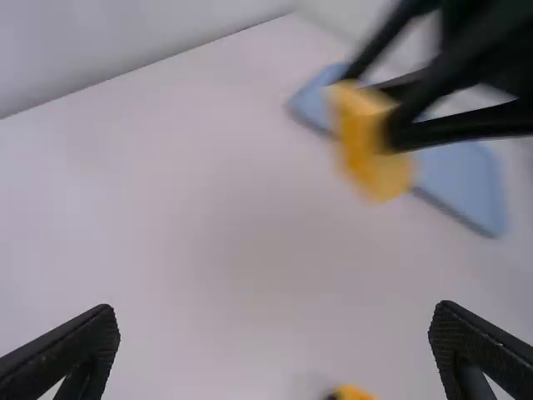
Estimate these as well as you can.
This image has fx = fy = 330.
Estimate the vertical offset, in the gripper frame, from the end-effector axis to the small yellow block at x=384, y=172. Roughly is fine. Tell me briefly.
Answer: Go 0.03 metres up.
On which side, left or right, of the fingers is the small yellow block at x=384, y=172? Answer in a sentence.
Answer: With the gripper as reference, the small yellow block at x=384, y=172 sits to the right.
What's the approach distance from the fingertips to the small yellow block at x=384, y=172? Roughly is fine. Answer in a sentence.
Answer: The forward offset of the small yellow block at x=384, y=172 from the gripper's fingertips along the tool axis is 0.05 metres.
